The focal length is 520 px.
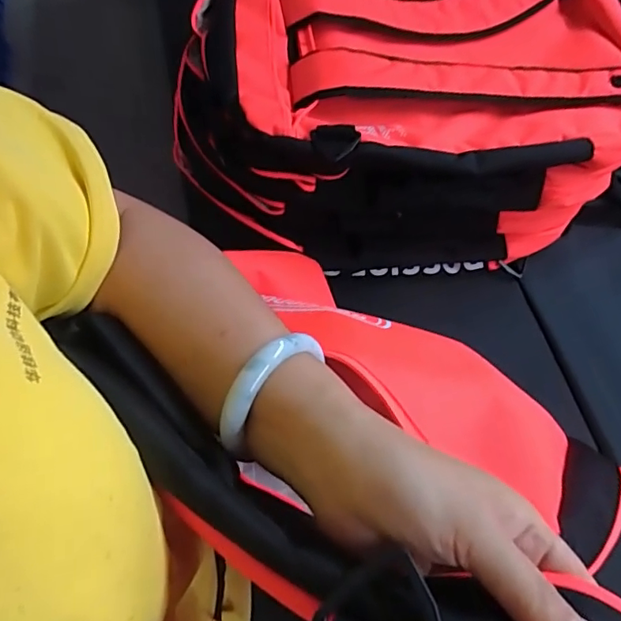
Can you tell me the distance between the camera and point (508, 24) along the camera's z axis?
2.309 feet

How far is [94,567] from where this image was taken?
0.195m

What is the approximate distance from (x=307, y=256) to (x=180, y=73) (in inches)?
11.46

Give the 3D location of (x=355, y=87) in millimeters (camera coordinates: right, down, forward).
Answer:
(49, -238, 546)

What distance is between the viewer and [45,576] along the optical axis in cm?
18.2

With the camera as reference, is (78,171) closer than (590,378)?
Yes

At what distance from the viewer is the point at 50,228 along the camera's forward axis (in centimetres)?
25.5

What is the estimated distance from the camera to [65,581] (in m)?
0.186

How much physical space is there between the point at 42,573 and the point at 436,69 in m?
0.615

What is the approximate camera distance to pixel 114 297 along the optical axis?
0.308 meters

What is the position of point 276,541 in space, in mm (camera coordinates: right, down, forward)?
(-14, 95, 219)

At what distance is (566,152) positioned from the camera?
1.757 ft

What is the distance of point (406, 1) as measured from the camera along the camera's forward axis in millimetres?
687

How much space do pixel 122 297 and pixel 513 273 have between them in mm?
541

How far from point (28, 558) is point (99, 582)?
3.0cm

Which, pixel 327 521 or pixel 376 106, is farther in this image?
pixel 376 106

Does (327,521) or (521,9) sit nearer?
(327,521)

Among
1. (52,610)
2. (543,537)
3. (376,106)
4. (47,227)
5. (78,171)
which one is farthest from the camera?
(376,106)

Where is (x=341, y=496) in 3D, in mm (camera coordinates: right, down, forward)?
(13, 78, 223)

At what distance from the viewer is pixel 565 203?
1.946ft

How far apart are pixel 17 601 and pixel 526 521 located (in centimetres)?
19.4

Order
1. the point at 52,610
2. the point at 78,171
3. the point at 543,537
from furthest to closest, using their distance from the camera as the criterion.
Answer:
the point at 78,171 > the point at 543,537 > the point at 52,610

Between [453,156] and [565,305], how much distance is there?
0.334 m
